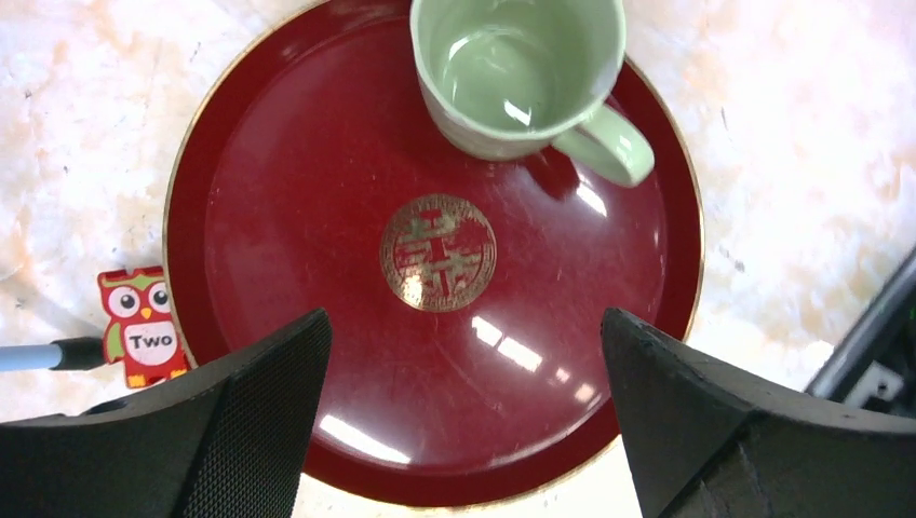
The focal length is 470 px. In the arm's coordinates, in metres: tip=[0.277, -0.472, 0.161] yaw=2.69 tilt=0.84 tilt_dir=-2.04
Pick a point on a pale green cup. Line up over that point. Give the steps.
Pale green cup: at (520, 58)
Where the gripper would land: (461, 283)
Offset right in the picture ≈ 0.033 m
Offset up in the picture ≈ 0.133 m
Picture right, in the arm's axes = (cos(yaw), sin(yaw)) = (cos(2.69), sin(2.69)) = (-0.900, 0.436)
Picture up, in the arm's axes = (-sin(yaw), cos(yaw)) = (-0.436, -0.900)
Move = offset right · picture right + offset up · picture up = 0.033 · (-0.900, 0.436) + 0.133 · (-0.436, -0.900) = (-0.088, -0.105) m
Goal = tip + move = (0.277, -0.472) + (-0.088, -0.105) = (0.189, -0.577) m
Length of the move = √((-0.088)² + (-0.105)²) = 0.137 m
Lined up before the move (within 0.02 m)? 0.137 ≥ 0.02, so no
